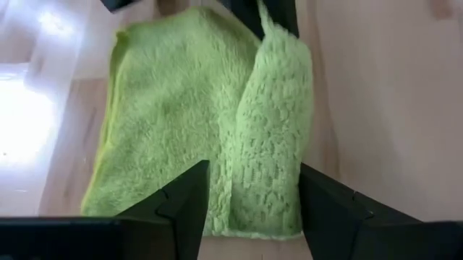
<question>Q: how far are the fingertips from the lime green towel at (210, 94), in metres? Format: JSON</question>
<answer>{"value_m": 0.057}</answer>
